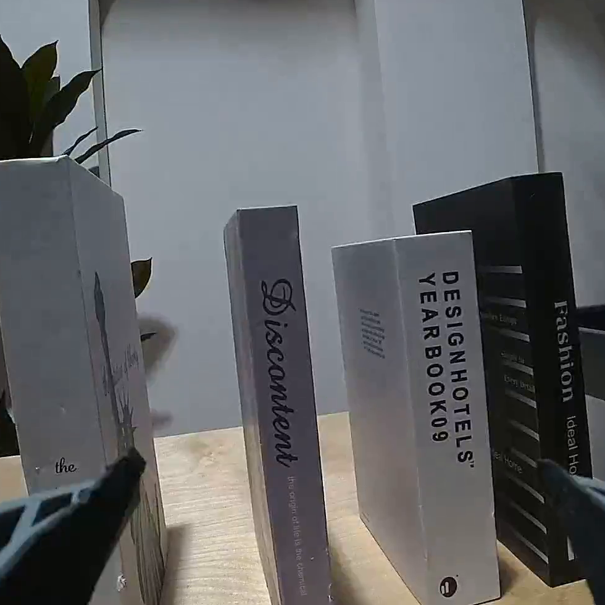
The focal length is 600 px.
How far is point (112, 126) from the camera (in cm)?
171.5
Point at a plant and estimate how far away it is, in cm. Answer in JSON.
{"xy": [1, 104], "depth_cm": 119.9}
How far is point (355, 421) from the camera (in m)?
0.44
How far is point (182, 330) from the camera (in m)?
1.80
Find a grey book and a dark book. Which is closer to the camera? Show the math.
Grey book: pixel (259, 236), depth ≈ 29.5 cm
Dark book: pixel (517, 223), depth ≈ 33.7 cm
Depths: 29.5 < 33.7
Answer: grey book
